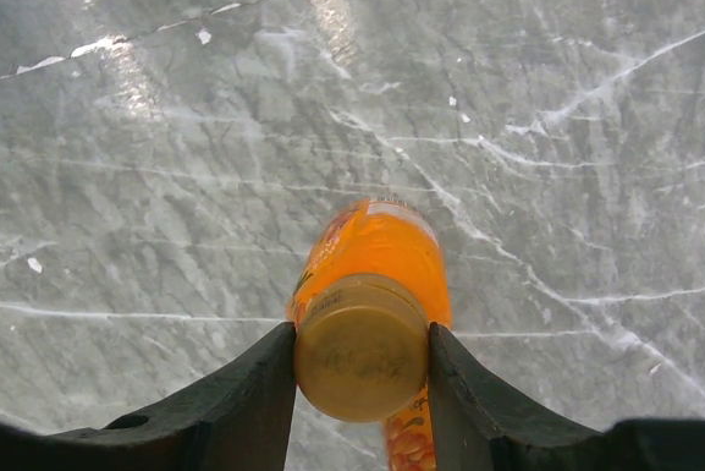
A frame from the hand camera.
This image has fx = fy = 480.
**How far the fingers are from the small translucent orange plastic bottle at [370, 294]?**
0.7 inches.

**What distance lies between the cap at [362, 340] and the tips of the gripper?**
0.6 inches.

